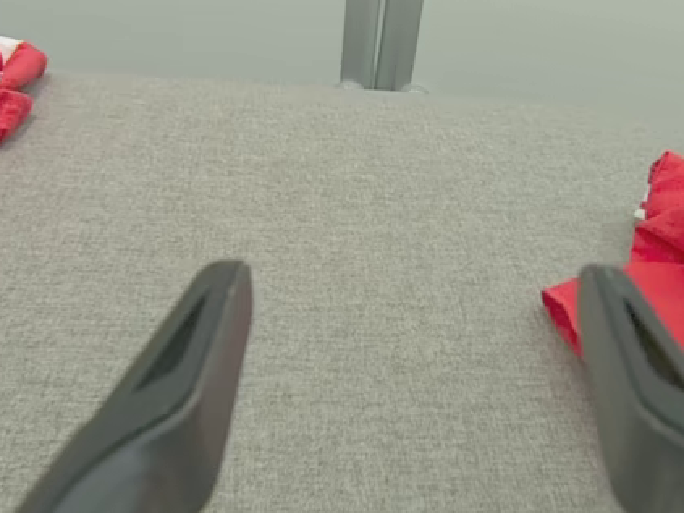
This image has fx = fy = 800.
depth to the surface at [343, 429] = 0.24 m
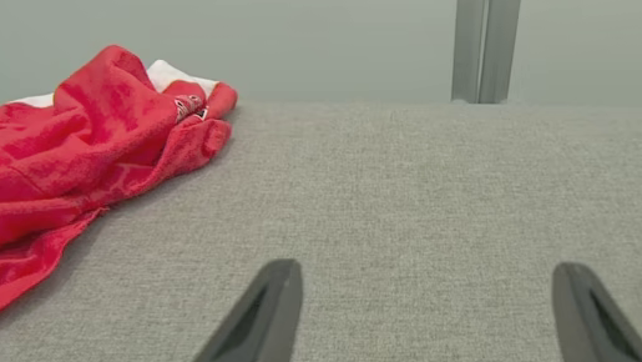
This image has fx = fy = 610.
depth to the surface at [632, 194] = 0.31 m
